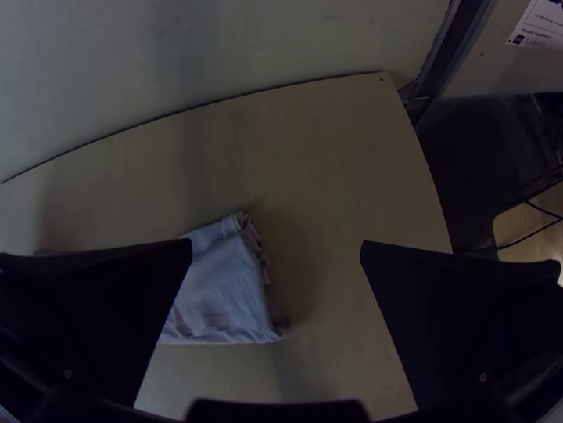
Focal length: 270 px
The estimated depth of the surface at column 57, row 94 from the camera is 0.341 m.
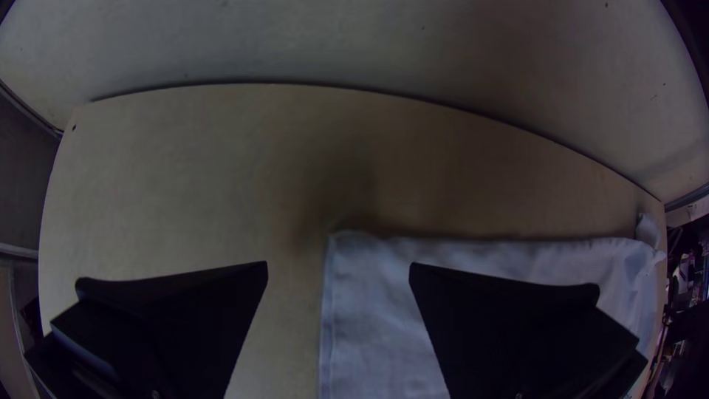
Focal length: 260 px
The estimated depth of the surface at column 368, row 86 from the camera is 0.183 m.
